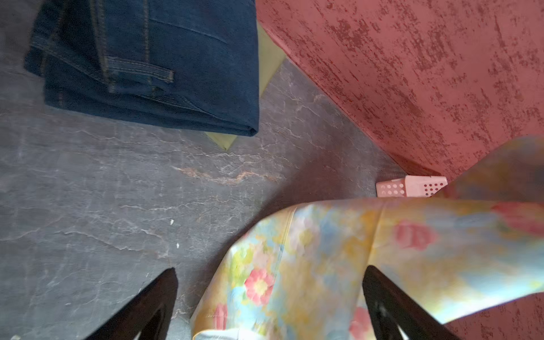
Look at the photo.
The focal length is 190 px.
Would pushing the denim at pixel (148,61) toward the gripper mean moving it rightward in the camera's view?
yes

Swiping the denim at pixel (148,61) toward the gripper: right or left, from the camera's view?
right

